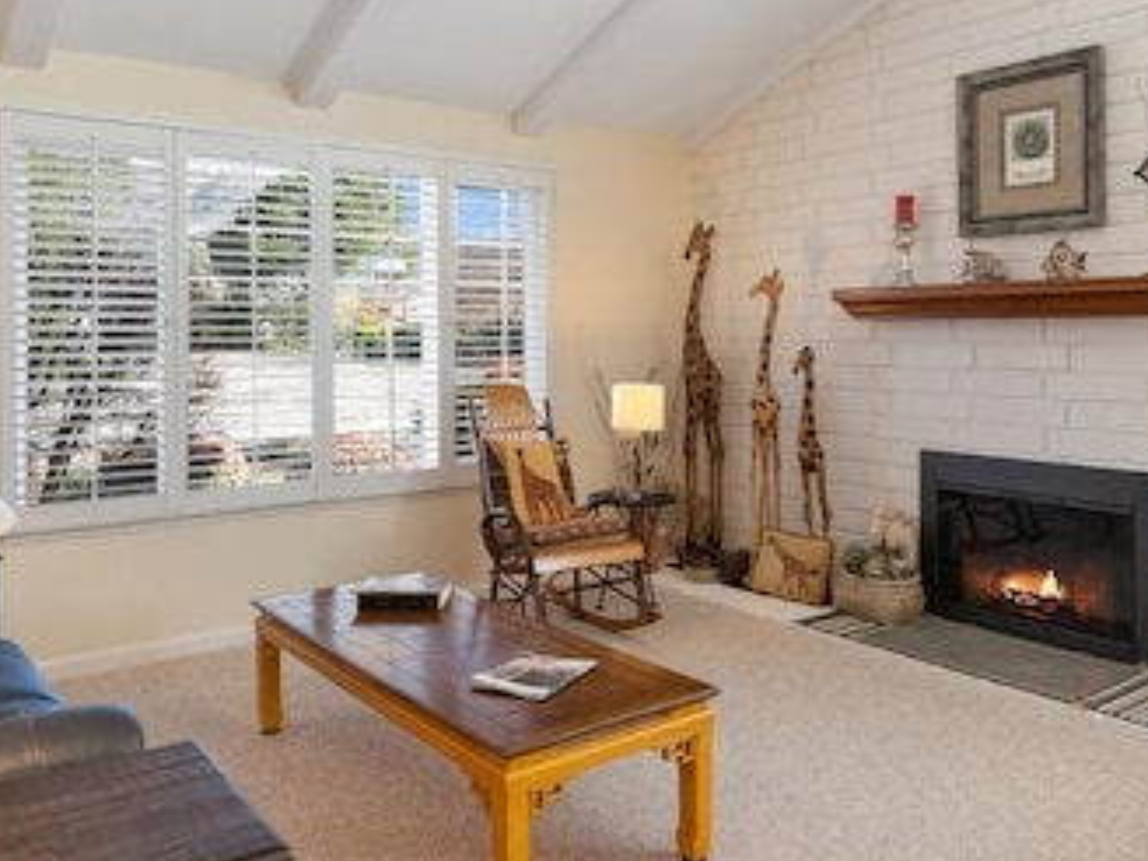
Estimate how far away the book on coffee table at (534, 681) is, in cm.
268.6
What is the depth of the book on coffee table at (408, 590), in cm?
341.2
